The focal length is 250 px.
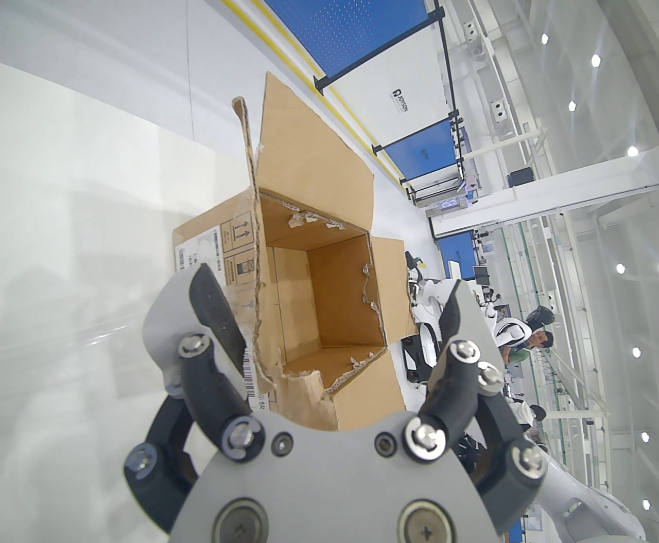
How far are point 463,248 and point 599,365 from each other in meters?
3.746

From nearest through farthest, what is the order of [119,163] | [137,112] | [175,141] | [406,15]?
[119,163], [175,141], [137,112], [406,15]

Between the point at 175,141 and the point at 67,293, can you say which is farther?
the point at 175,141

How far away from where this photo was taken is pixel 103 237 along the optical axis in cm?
25.8

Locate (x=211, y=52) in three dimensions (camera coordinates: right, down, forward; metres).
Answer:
(-0.660, -1.167, 1.230)

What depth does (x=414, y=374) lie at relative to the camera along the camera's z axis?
3008mm

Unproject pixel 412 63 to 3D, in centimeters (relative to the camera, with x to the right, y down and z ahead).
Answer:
(70.3, -191.9, 216.9)

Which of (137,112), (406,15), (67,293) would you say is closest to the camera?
(67,293)

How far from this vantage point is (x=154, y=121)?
90.9 cm

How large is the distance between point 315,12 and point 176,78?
1.316m

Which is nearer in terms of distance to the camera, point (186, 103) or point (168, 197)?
point (168, 197)

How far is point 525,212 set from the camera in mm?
4607

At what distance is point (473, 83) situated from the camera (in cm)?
448.1

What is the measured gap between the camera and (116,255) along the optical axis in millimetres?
266

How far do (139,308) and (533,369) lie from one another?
7.587m

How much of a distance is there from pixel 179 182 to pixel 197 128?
979mm

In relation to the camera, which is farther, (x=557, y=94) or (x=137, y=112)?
(x=557, y=94)

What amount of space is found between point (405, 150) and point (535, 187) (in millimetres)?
2853

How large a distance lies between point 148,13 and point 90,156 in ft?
4.328

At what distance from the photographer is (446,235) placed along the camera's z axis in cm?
601.6

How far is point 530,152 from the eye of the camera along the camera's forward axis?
15.603 feet

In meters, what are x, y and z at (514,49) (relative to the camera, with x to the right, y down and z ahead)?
(3.628, -4.518, 4.518)

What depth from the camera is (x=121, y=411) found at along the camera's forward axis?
239 mm
